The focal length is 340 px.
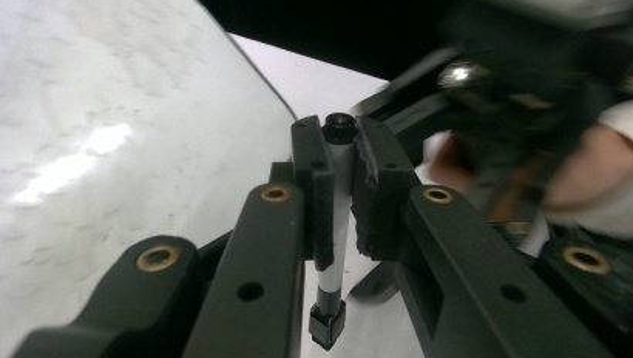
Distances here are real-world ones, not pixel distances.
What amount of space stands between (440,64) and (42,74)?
20.9 cm

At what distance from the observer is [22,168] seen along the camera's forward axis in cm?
15.0

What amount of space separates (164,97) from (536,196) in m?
0.21

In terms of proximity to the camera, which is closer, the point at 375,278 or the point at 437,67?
the point at 375,278

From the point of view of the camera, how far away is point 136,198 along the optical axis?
182 mm

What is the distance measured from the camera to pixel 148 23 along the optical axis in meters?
0.22

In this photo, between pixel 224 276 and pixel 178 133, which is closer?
pixel 224 276

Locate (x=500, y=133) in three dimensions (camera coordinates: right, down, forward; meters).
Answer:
(0.087, -0.022, 0.158)

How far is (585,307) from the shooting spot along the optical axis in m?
0.05

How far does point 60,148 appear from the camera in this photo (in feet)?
0.54

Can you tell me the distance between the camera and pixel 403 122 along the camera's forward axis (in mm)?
178

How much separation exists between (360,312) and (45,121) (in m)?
0.21

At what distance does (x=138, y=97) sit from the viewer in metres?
0.20

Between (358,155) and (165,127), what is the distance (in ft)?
0.49

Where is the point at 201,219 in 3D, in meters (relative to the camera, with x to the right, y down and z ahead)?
(-0.071, 0.025, 0.205)

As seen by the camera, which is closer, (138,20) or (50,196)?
(50,196)

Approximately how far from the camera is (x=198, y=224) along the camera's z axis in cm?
20.2
